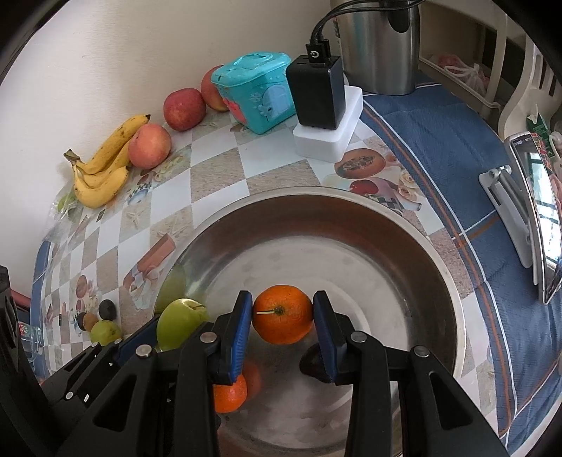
camera range to the spot at pixel <430, 102> - 0.205 m
depth reading for the black charger @ <316, 91> - 0.141 m
distance camera to the spot at pixel <222, 307> - 0.169 m
the steel bowl @ <404, 263> depth - 0.132 m
depth of the green apple @ <179, 322> - 0.128 m
est. distance the black charger @ <316, 91> to the steel bowl @ <404, 263> - 0.147 m
depth to the spot at pixel <215, 99> - 0.261 m
